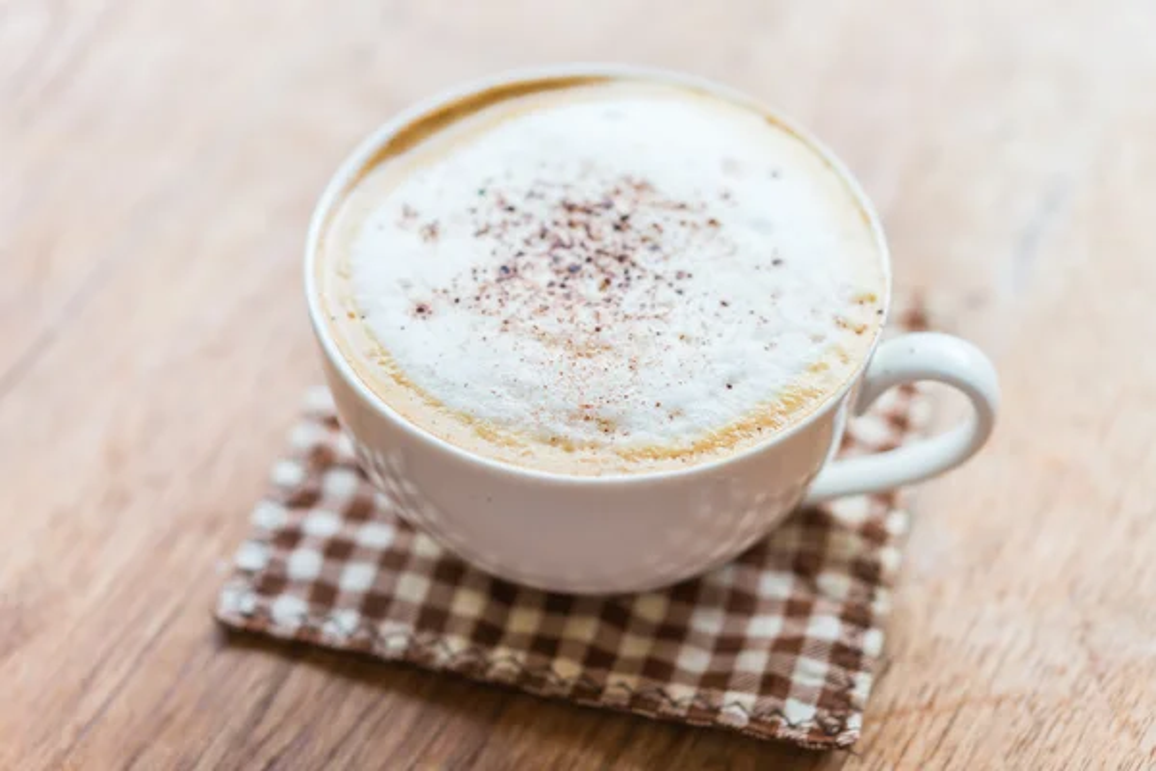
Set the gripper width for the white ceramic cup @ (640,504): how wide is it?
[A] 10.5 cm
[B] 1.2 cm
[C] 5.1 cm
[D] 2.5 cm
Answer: [A]
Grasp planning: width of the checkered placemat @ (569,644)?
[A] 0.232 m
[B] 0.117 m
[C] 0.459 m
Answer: [B]
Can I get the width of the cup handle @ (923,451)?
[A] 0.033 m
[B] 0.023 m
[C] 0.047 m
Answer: [B]
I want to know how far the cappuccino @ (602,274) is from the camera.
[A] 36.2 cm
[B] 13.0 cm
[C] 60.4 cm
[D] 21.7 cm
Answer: [A]
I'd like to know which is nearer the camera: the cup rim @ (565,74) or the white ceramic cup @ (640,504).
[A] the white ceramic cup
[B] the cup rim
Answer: [A]
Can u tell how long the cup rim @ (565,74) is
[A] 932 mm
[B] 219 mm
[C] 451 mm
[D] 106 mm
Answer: [D]
